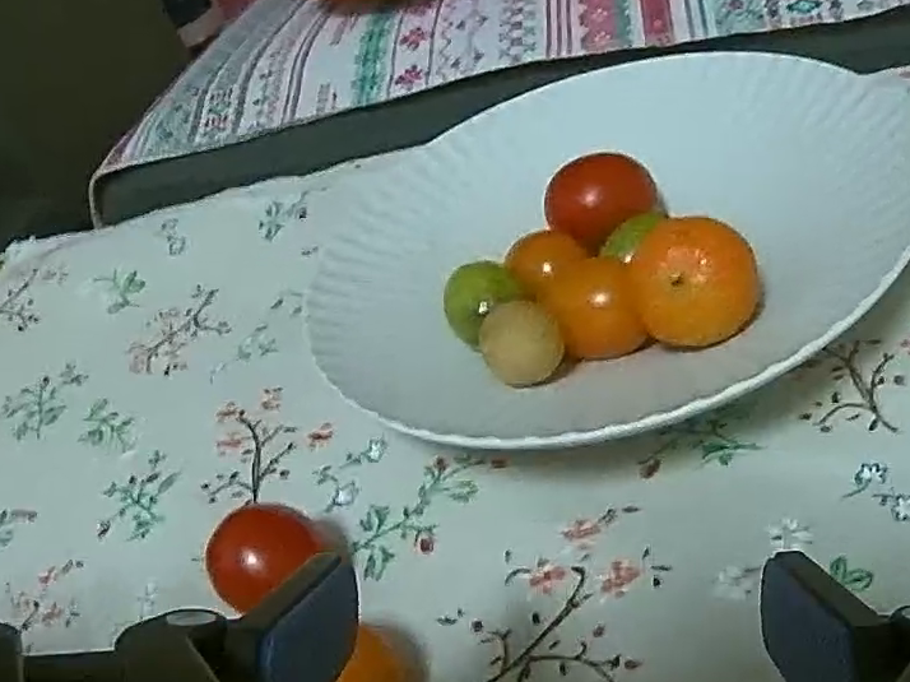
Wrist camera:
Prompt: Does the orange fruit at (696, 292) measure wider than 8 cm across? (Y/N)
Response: N

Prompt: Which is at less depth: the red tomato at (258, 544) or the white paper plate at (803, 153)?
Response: The red tomato

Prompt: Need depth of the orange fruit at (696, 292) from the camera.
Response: 25.2 cm

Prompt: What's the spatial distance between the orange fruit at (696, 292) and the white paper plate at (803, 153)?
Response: 9.7 cm

